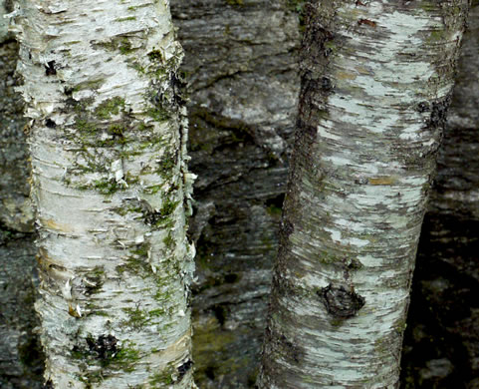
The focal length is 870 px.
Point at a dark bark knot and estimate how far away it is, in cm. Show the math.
Position in the image: (341, 301)
Endpoints: (318, 293), (361, 307)
Size in the image = √((361 − 318)² + (307 − 293)²) = 45 px
Actual size ≈ 5.0 cm
Depth = focal length × actual size / size in the image = 870 × 5.0 / 45 = 96.7 cm
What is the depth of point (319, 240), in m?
0.943
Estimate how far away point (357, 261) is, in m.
0.928
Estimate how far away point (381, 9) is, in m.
0.859
